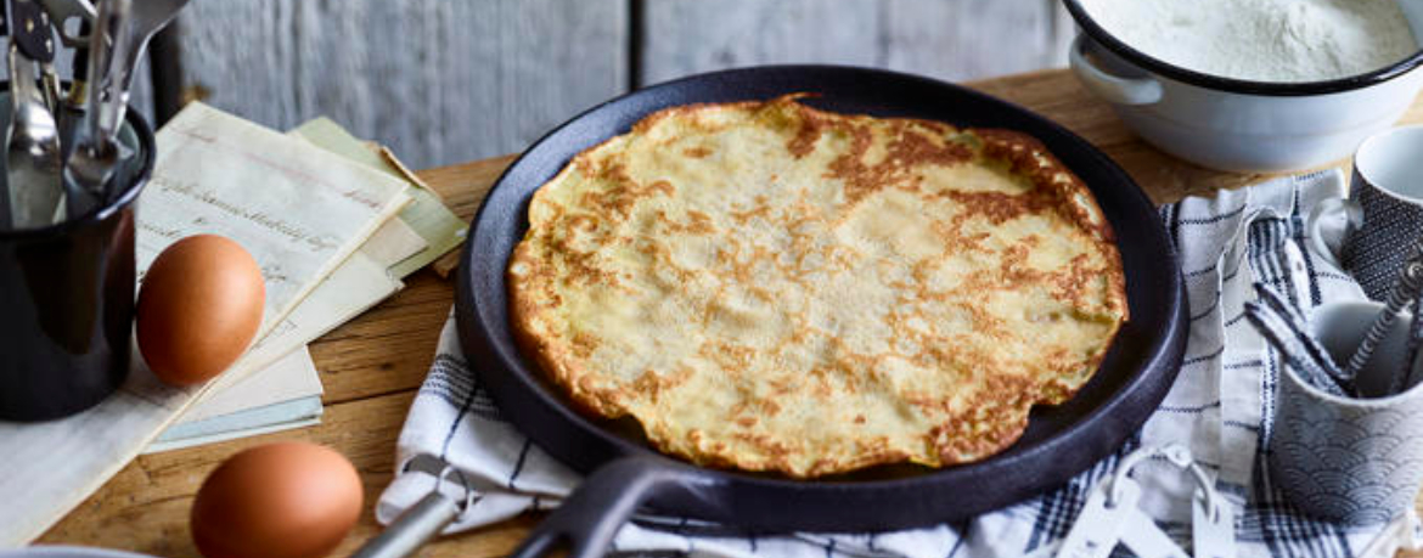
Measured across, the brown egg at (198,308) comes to 4.4 cm.
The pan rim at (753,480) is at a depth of 83.7 cm.
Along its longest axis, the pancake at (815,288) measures 23.3 cm.
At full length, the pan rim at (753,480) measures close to 26.1 cm.
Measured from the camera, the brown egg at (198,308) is 87.4 cm away.
